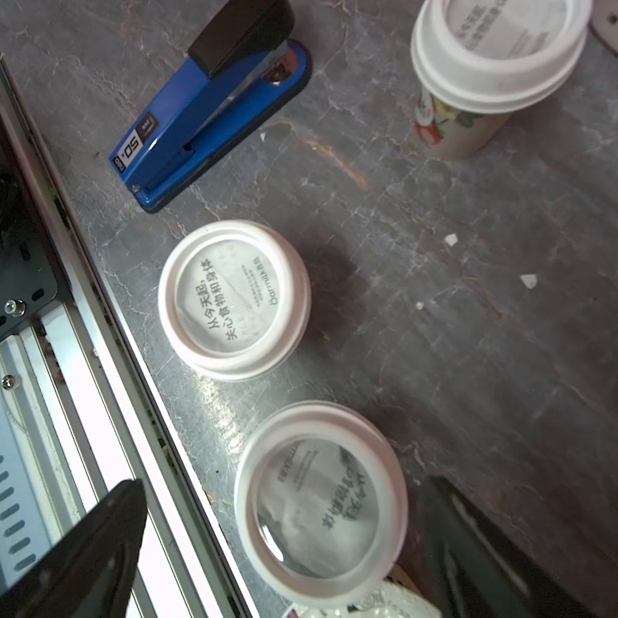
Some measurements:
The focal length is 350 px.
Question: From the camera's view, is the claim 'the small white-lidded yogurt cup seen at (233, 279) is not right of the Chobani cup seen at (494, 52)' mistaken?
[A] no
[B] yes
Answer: [A]

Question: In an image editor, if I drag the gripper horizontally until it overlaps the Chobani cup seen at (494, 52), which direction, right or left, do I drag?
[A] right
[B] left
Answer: [A]

